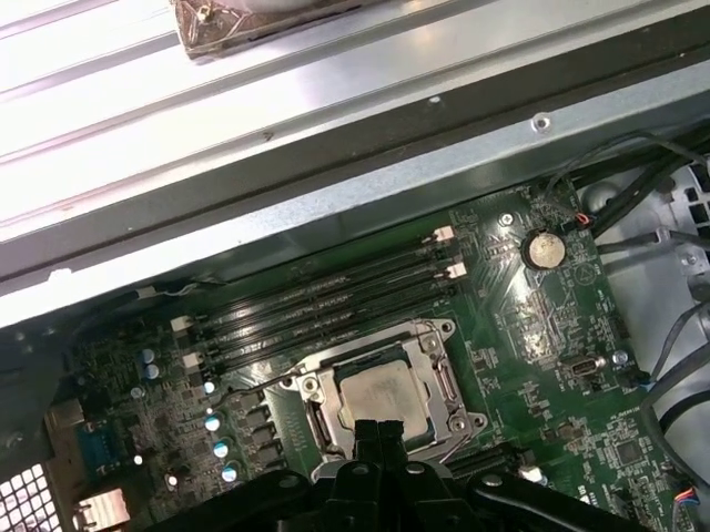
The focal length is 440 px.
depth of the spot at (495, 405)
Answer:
The camera is 25 cm from the spot at (495, 405).
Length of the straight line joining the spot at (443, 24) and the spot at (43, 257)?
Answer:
~27 cm
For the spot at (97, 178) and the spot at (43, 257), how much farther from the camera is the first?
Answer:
Around 17 cm deeper.
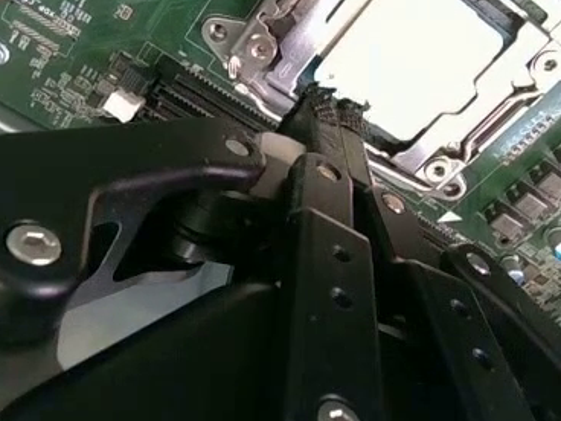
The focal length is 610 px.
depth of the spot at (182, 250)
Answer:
The camera is 11 cm from the spot at (182, 250).
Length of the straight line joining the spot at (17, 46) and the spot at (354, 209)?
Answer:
~12 cm
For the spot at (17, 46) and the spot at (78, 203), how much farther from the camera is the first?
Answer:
Around 10 cm deeper.
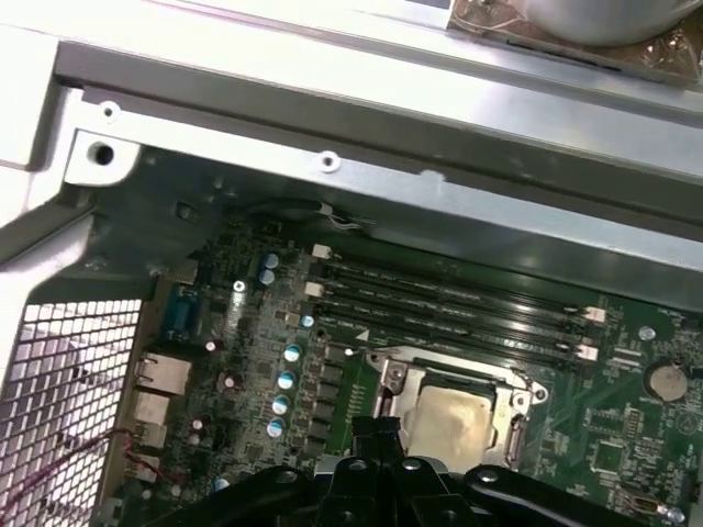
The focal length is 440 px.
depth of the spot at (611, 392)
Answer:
The camera is 24 cm from the spot at (611, 392).
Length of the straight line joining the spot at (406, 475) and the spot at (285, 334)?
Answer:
~14 cm
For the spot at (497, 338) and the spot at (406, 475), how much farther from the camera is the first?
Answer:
Around 13 cm deeper.
